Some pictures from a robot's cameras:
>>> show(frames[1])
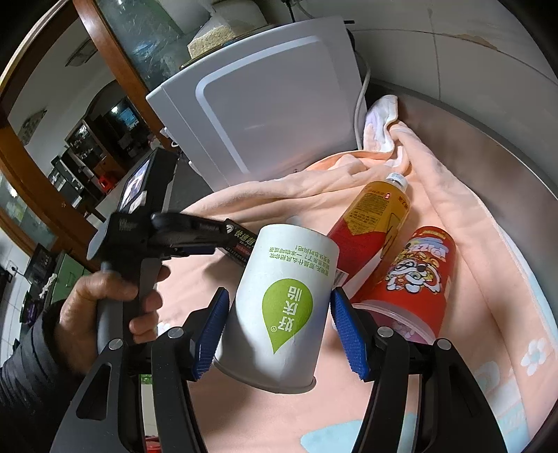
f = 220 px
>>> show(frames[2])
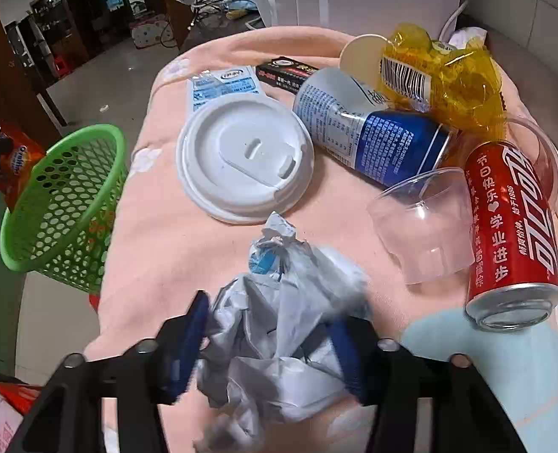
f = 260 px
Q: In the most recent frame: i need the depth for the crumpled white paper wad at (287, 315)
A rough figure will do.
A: 10 cm.
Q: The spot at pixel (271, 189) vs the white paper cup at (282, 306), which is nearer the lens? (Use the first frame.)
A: The white paper cup at (282, 306).
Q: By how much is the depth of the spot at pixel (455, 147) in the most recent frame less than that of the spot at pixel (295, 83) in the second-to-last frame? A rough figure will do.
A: 10 cm.
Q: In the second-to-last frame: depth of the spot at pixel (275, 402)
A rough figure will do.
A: 18 cm.
